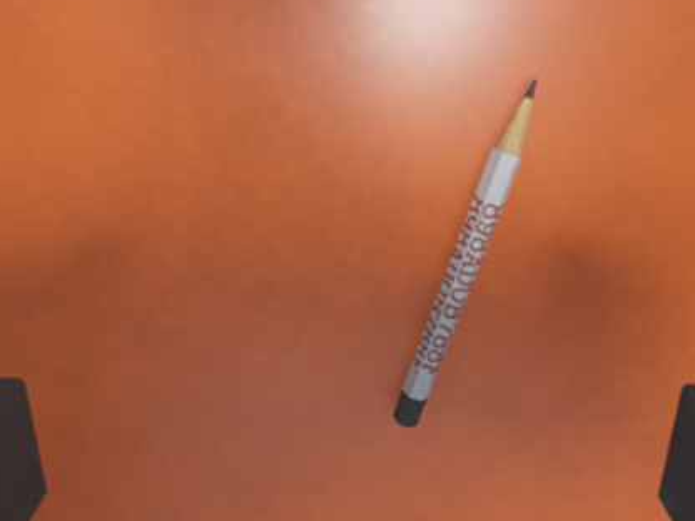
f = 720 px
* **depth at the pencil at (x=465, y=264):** 8.4 inches.
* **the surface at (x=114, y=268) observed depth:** 8.9 inches.
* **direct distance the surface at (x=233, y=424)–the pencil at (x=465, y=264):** 3.9 inches.
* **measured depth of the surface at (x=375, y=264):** 8.8 inches.
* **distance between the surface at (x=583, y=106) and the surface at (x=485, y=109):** 1.1 inches.
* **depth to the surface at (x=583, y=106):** 7.9 inches.
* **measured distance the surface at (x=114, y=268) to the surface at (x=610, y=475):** 7.2 inches.
